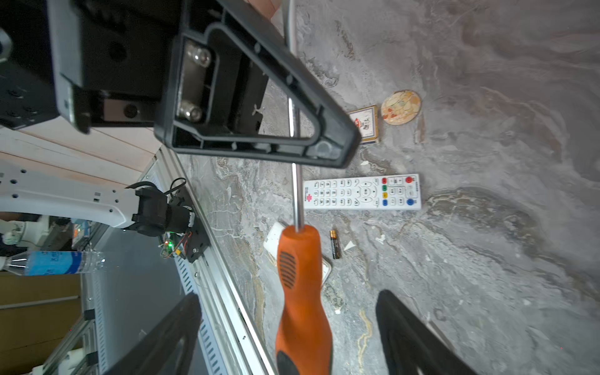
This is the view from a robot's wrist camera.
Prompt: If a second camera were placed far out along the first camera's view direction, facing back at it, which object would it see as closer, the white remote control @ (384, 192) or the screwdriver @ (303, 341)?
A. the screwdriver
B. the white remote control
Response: B. the white remote control

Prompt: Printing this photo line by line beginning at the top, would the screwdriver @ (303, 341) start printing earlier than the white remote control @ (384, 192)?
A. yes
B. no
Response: B. no

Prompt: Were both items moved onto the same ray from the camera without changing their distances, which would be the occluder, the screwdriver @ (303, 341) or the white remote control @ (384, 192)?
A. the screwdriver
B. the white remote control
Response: A. the screwdriver

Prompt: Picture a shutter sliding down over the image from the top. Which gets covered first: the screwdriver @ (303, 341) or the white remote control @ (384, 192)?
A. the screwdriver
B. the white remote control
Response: B. the white remote control

